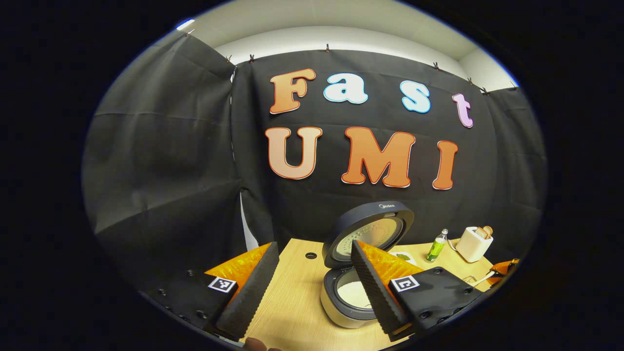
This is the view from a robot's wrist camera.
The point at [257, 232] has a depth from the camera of 40.8 inches.
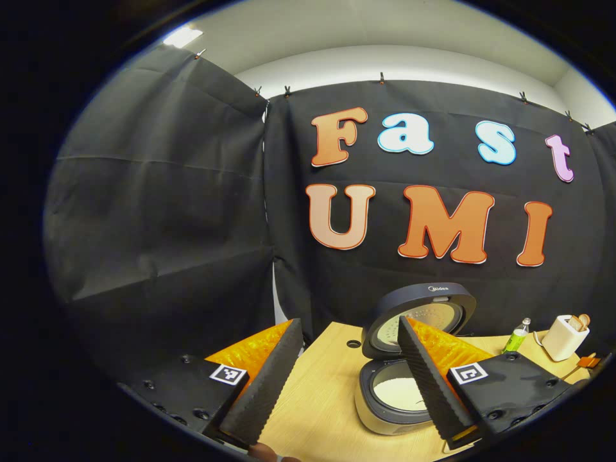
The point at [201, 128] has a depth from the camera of 25.7 inches.
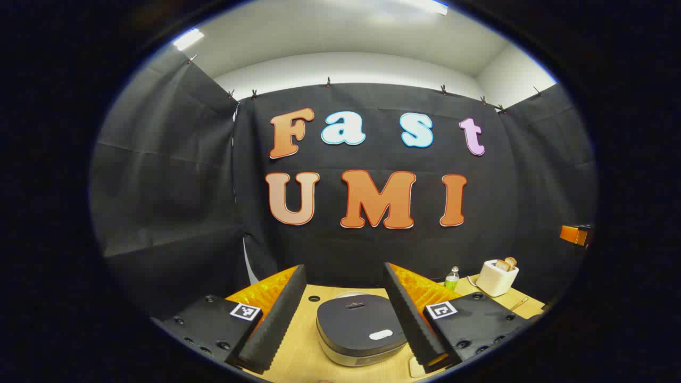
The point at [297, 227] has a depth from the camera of 34.2 inches.
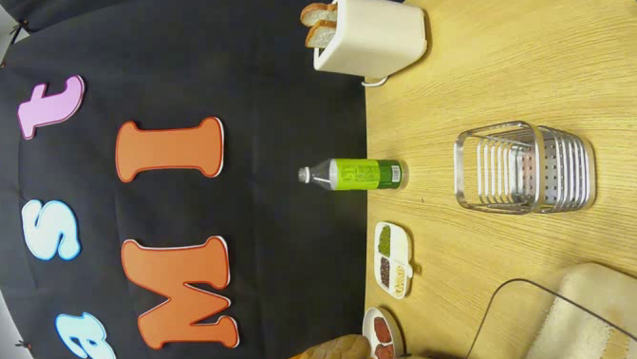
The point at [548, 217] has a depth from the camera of 10.0 inches.
